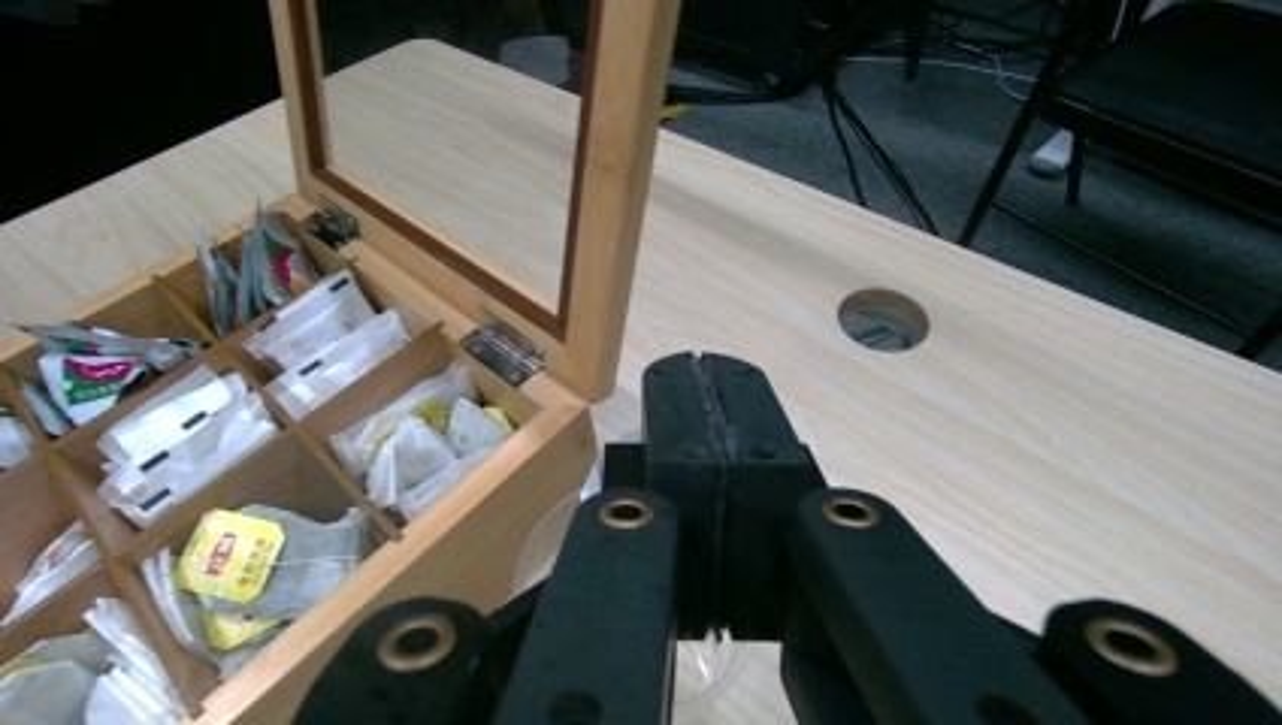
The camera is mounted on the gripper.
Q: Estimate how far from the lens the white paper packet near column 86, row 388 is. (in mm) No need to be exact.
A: In camera coordinates, the white paper packet near column 86, row 388 has a depth of 284 mm.
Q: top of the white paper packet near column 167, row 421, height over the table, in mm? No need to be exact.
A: Measured up from the table, the highest point of the white paper packet near column 167, row 421 is at 67 mm.
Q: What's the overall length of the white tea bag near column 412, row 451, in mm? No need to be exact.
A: The span of the white tea bag near column 412, row 451 along its longest direction is 33 mm.
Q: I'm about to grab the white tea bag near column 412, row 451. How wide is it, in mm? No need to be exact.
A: The span of the white tea bag near column 412, row 451 from edge to edge is 19 mm.
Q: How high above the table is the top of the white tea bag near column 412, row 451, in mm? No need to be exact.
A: The top of the white tea bag near column 412, row 451 is 76 mm above the table.
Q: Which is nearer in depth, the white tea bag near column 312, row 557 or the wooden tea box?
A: Measured from the camera, the closer of the white tea bag near column 312, row 557 and the wooden tea box is the white tea bag.
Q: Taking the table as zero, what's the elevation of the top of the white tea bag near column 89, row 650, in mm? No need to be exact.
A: The top of the white tea bag near column 89, row 650 is 63 mm above the table.
